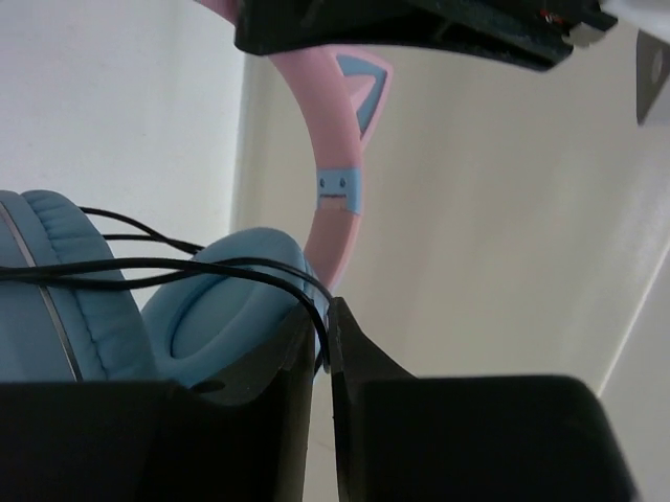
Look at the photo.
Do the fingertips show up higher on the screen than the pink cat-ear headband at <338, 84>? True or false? False
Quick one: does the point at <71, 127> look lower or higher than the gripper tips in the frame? Higher
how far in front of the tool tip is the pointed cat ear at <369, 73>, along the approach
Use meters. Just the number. 0.110
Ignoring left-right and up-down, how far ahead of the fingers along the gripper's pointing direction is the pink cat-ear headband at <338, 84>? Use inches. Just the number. 3.6
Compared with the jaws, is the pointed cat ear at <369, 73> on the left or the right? right
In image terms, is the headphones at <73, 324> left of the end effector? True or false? True
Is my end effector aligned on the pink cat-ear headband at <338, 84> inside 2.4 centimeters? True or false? False
